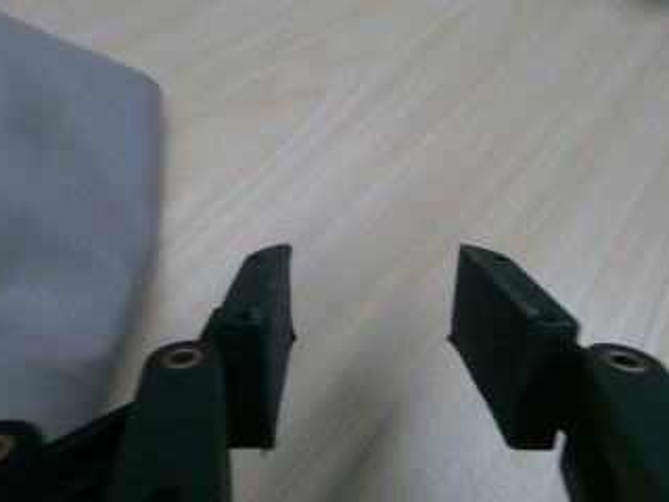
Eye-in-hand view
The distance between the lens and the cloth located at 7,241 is 11.4 cm.
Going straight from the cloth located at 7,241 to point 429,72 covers 17.6 cm.
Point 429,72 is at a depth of 20.7 cm.
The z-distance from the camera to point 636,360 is 6.6 cm.
